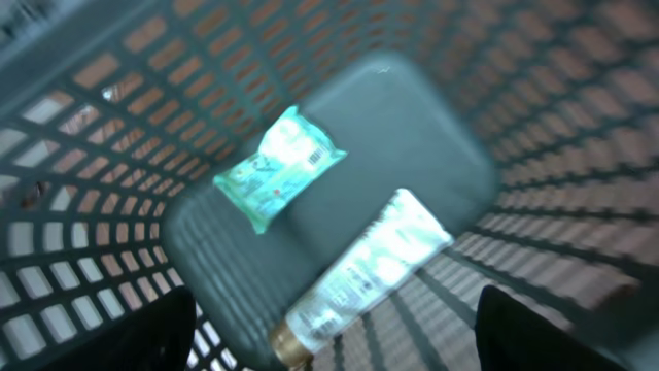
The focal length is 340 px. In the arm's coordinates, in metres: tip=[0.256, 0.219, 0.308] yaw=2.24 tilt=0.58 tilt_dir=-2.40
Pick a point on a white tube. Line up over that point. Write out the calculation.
White tube: at (366, 272)
Going straight down, the gripper lands at: (340, 248)
Offset right in the picture ≈ 0.027 m
Offset up in the picture ≈ -0.022 m
Picture right, in the arm's axes = (cos(yaw), sin(yaw)) = (cos(2.24), sin(2.24)) = (-0.620, 0.784)
Picture up, in the arm's axes = (-sin(yaw), cos(yaw)) = (-0.784, -0.620)
Move = offset right * picture right + offset up * picture up = 0.027 * (-0.620, 0.784) + (-0.022) * (-0.784, -0.620) = (0.001, 0.035) m
Goal = tip + move = (0.256, 0.219) + (0.001, 0.035) = (0.257, 0.254) m
Distance to move = sqrt(0.001^2 + 0.035^2) = 0.035 m
Lined up before the move (within 0.02 m)? 0.035 >= 0.02, so no
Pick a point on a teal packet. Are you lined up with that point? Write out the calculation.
Teal packet: at (279, 166)
Going straight down, the gripper lands at: (340, 248)
Offset right in the picture ≈ -0.067 m
Offset up in the picture ≈ 0.088 m
Picture right, in the arm's axes = (cos(yaw), sin(yaw)) = (cos(2.24), sin(2.24)) = (-0.620, 0.784)
Picture up, in the arm's axes = (-sin(yaw), cos(yaw)) = (-0.784, -0.620)
Move = offset right * picture right + offset up * picture up = -0.067 * (-0.620, 0.784) + 0.088 * (-0.784, -0.620) = (-0.027, -0.107) m
Goal = tip + move = (0.256, 0.219) + (-0.027, -0.107) = (0.229, 0.112) m
Distance to move = sqrt((-0.027)^2 + (-0.107)^2) = 0.110 m
Lined up (within 0.02 m)? 0.110 >= 0.02, so no
